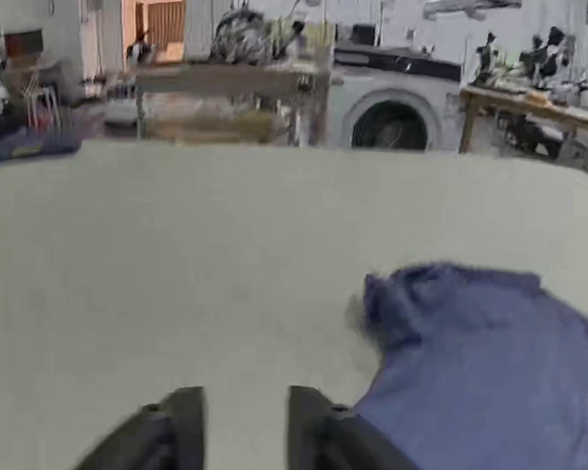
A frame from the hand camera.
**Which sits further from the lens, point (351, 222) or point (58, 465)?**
The farther one is point (351, 222).

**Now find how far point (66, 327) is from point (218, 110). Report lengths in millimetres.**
It's about 1761 millimetres.

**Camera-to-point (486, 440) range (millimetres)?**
Roughly 273 millimetres.

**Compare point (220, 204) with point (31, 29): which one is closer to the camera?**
point (220, 204)

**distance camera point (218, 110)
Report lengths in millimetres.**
1893 millimetres from the camera.

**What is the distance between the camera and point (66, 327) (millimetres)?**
Approximately 326 millimetres.

